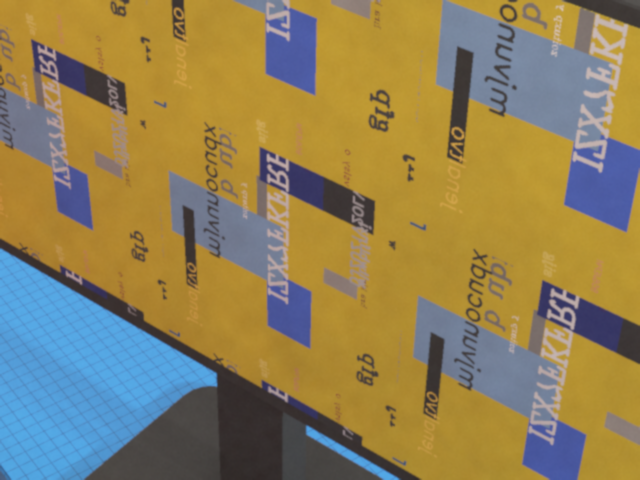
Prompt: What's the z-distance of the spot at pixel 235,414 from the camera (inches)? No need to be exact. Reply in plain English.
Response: I'd say 36 inches.

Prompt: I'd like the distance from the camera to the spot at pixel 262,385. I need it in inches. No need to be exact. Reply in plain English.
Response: The depth is 34 inches.

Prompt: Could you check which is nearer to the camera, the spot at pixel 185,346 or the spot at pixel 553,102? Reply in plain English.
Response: That would be the spot at pixel 553,102.

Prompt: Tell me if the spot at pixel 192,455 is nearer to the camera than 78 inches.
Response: Yes.

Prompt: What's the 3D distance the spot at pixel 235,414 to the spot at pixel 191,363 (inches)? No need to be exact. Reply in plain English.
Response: I get 7 inches.

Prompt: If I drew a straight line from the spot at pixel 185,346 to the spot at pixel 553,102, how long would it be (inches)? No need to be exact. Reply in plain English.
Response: Close to 14 inches.

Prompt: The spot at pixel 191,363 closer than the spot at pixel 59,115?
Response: No.

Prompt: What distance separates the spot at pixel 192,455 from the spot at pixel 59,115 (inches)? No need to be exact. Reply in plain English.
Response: I get 11 inches.

